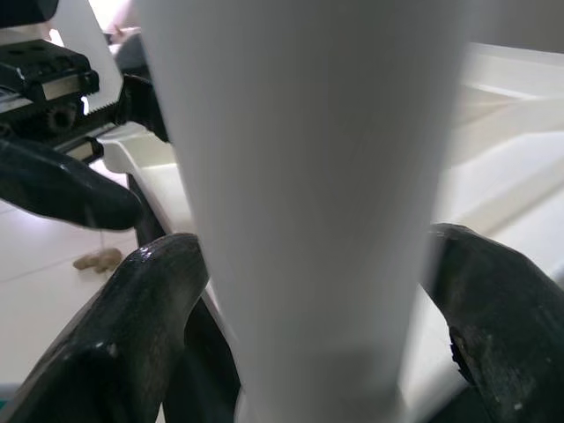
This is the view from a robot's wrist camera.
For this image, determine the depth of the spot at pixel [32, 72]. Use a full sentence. The camera sees the spot at pixel [32, 72] at a depth of 12.4cm.
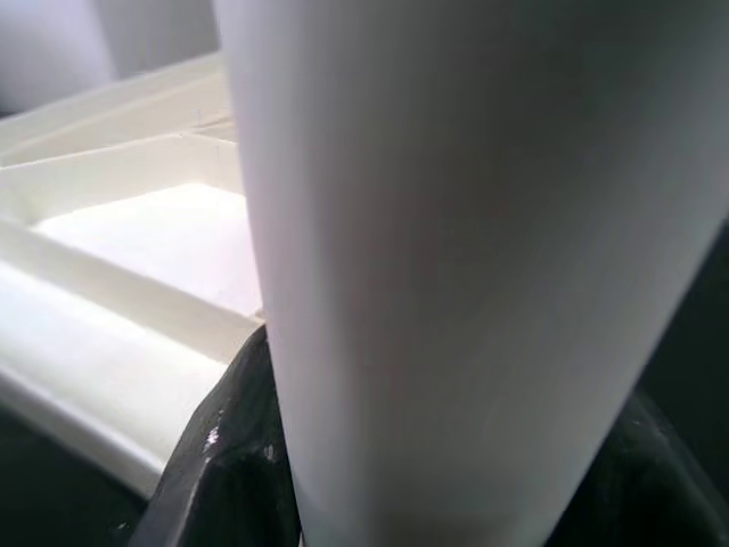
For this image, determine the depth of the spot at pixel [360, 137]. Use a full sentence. The camera sees the spot at pixel [360, 137] at a depth of 4.7cm.
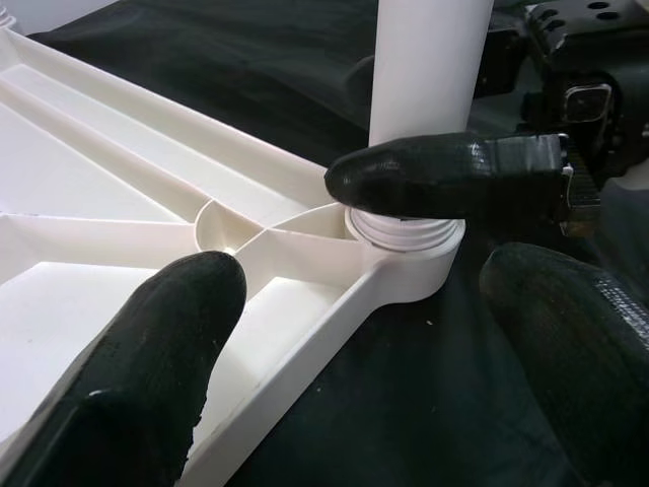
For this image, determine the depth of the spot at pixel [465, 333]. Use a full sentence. The camera sees the spot at pixel [465, 333] at a depth of 18.3cm.
